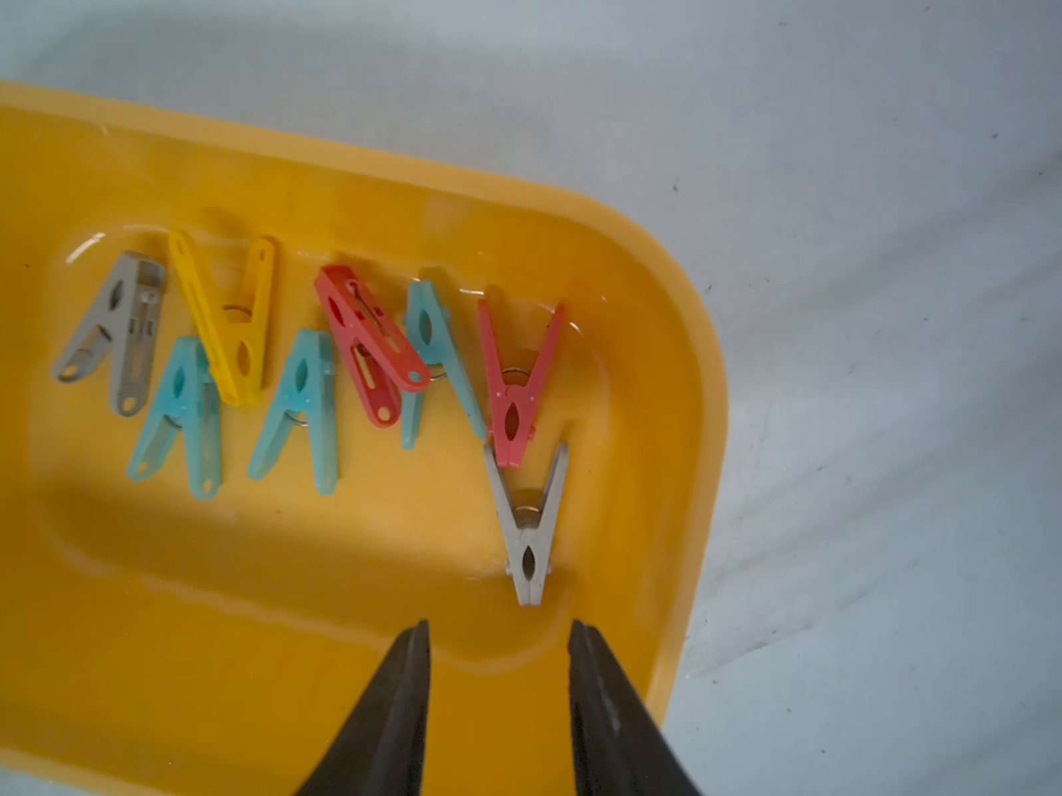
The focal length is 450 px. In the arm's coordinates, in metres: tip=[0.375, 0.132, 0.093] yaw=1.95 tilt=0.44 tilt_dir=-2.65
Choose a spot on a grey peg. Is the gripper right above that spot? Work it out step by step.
Grey peg: pixel (526, 538)
Spot straight below the gripper: (514, 543)
Offset right in the image ~ 0.004 m
Offset up in the image ~ 0.002 m
Image right, in the arm's axes = (cos(yaw), sin(yaw)) = (cos(1.95), sin(1.95)) = (-0.370, 0.929)
Image up, in the arm's axes = (-sin(yaw), cos(yaw)) = (-0.929, -0.370)
Move = offset right * image right + offset up * image up = 0.004 * (-0.370, 0.929) + 0.002 * (-0.929, -0.370) = (-0.003, 0.003) m
New position = tip + move = (0.375, 0.132) + (-0.003, 0.003) = (0.372, 0.135) m
Length of the move = sqrt((-0.003)**2 + 0.003**2) = 0.004 m
Lined up (within 0.02 m)? 0.004 < 0.02, so yes
